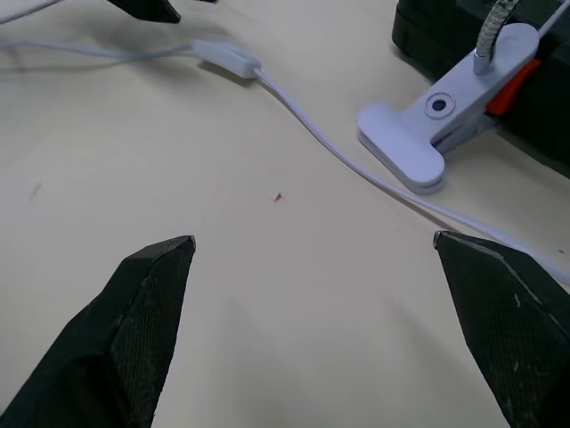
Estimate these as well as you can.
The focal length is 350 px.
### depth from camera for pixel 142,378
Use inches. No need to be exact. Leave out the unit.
3

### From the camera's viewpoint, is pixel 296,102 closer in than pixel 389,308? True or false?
False

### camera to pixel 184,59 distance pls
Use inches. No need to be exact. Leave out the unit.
12

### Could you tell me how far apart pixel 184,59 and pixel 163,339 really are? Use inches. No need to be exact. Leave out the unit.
11

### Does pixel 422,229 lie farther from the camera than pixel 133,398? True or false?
True

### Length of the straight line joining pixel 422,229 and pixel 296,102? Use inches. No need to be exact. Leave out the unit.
5

